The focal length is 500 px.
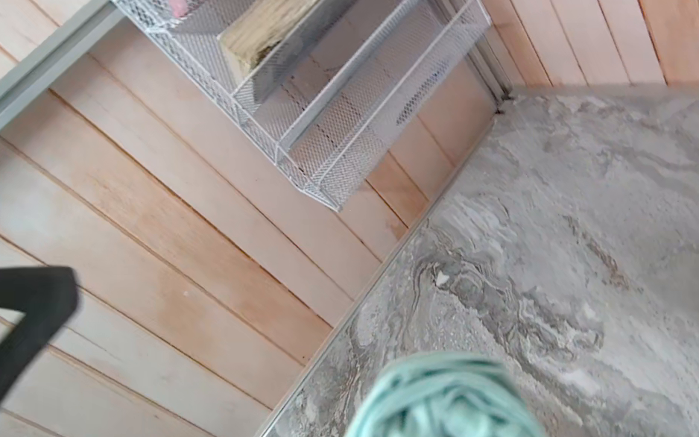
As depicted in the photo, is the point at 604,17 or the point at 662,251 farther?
the point at 604,17

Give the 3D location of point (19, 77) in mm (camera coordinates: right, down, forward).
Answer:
(-328, -136, 578)

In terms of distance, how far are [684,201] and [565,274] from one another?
0.436ft

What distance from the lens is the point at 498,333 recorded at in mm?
506

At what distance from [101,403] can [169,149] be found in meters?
0.297

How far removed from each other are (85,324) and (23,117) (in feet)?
0.735

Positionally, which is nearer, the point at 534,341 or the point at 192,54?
the point at 534,341

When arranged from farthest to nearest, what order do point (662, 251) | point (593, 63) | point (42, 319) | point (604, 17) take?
point (593, 63)
point (604, 17)
point (662, 251)
point (42, 319)

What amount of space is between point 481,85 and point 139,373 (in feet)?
2.004

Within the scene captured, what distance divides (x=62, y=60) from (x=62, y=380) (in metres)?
0.338

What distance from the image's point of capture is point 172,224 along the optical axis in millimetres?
666

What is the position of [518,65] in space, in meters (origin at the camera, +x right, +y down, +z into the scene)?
(0.285, -0.239, 0.794)

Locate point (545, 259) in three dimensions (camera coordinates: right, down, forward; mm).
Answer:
(216, 42, 517)

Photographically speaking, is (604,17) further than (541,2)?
No

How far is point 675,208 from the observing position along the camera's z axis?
43.5 cm

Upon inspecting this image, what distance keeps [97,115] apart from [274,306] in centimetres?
30.4

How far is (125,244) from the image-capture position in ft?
2.139

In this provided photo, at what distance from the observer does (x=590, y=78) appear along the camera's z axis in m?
0.678

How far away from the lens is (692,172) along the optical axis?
0.444 meters

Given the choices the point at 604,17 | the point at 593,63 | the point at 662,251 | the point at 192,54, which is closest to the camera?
the point at 662,251

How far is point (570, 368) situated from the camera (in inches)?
16.59

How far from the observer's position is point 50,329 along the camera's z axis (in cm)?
19.7

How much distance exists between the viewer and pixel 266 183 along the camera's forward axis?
0.699 metres
